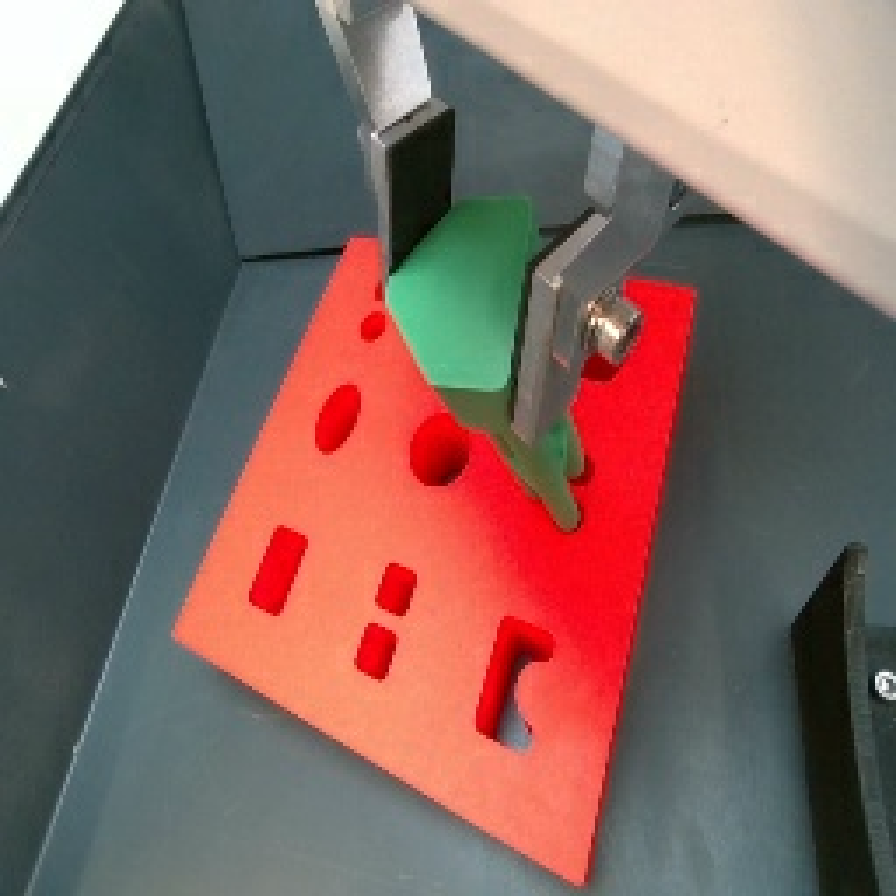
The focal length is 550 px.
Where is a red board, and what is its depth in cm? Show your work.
Position in the image: (376, 568)
Edges: (228, 508), (640, 587)
Apparent span = sqrt((640 - 228)**2 + (587 - 508)**2) = 420 px
Actual span ~ 23.0 cm
Distance from the camera = focal length * actual span / apparent span = 550 * 23.0 / 420 = 30.1 cm
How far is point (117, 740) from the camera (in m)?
0.342
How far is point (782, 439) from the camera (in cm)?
30.5
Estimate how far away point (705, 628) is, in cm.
27.9
